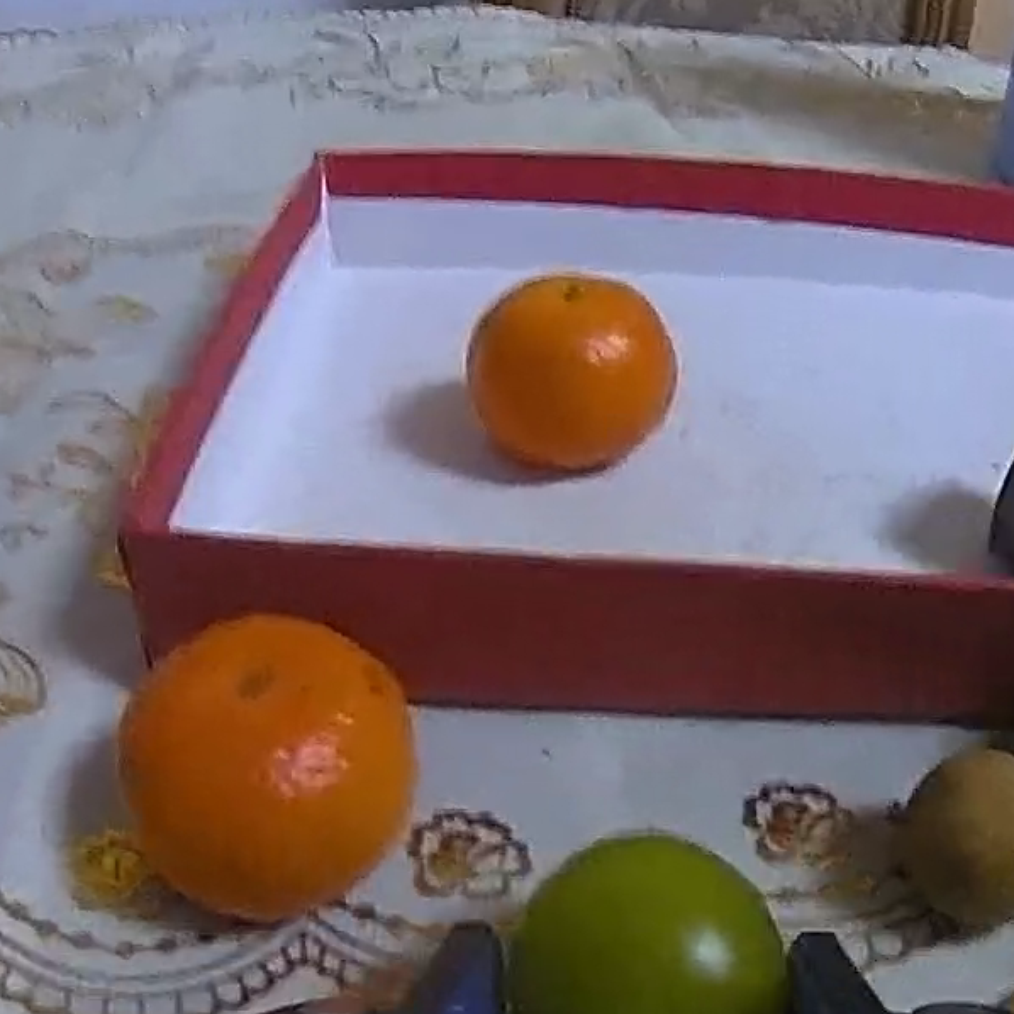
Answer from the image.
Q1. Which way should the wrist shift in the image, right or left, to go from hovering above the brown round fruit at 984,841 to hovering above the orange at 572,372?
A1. left

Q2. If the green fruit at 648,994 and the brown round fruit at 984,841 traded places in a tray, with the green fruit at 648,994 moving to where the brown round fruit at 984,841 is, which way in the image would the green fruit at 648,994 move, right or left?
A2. right

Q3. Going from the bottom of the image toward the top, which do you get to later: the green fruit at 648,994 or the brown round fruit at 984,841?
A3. the brown round fruit

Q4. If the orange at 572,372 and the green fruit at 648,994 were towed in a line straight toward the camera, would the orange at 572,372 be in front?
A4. no

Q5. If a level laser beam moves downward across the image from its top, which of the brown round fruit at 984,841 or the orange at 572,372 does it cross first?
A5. the orange

